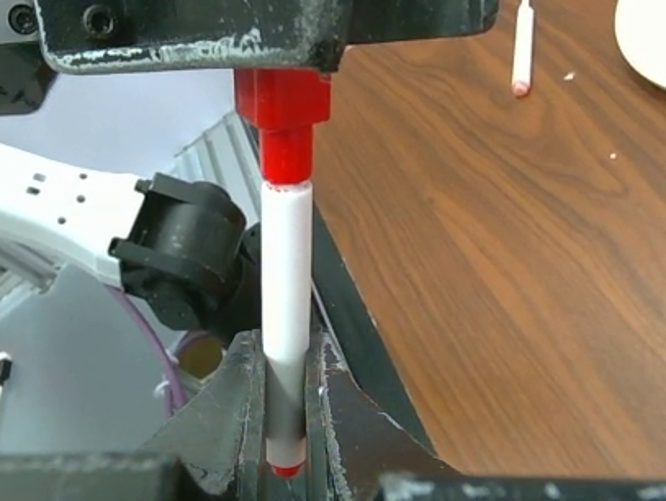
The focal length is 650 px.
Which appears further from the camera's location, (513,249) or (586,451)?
(513,249)

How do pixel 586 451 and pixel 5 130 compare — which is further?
pixel 5 130

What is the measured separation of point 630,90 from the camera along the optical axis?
1.485 ft

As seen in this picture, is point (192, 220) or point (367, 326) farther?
point (367, 326)

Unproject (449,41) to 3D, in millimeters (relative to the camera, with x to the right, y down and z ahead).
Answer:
(103, -186, 587)

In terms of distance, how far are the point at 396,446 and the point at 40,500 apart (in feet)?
0.187

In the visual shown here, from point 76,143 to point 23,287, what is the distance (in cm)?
20.9

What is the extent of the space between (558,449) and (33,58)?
0.317 meters

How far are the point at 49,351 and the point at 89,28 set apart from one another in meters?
0.620

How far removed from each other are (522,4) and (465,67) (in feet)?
0.222

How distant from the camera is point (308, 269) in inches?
4.71

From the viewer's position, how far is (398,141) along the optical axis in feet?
1.814

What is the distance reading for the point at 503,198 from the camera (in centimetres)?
46.2

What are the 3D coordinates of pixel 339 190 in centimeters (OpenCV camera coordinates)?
(0.5, -5.1, 56.3)

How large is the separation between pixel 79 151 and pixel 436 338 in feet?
1.500

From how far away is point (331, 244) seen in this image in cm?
53.2

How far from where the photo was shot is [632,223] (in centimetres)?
40.0

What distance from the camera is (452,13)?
0.078 m

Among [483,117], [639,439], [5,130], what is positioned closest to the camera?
[639,439]

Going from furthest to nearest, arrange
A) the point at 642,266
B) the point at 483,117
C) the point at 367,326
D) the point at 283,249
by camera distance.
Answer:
the point at 483,117 > the point at 367,326 > the point at 642,266 > the point at 283,249

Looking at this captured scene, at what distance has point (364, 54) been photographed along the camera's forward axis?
0.649 m

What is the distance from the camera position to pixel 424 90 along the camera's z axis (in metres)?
0.568

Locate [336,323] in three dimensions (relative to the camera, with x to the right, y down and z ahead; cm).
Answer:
(0.2, 5.5, 48.4)
